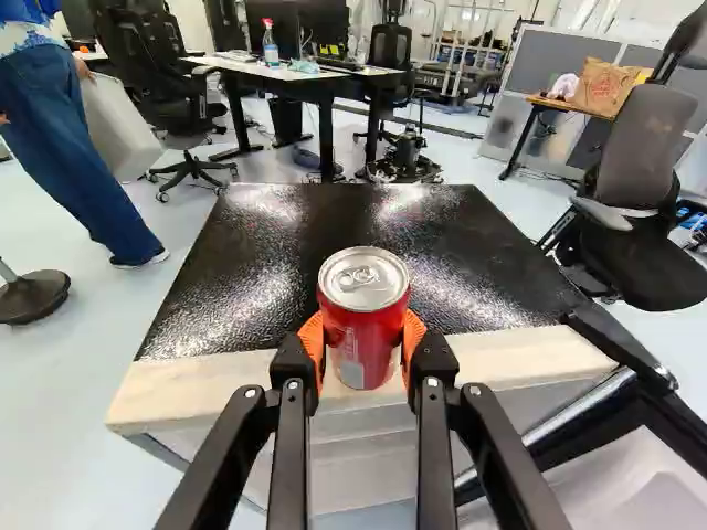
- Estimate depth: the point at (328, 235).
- 14.2 inches
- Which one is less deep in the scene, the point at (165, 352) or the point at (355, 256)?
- The point at (355, 256)
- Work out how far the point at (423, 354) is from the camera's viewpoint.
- 5.4 inches
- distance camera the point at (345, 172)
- 99.0 inches
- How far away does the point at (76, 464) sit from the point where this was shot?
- 29.5 inches
